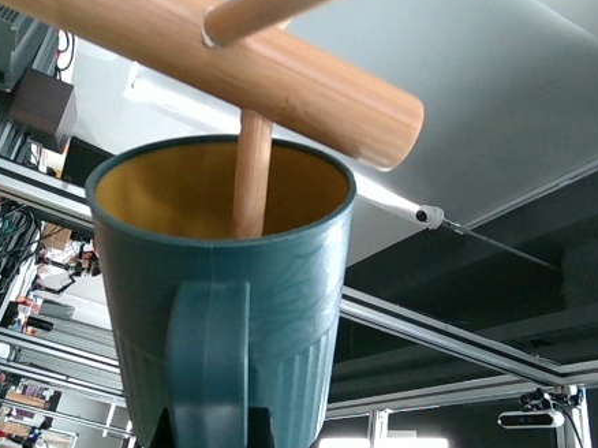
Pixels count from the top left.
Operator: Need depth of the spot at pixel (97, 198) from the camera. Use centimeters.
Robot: 14 centimeters
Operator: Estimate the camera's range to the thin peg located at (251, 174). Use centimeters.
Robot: 16 centimeters
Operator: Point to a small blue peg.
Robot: Not in view
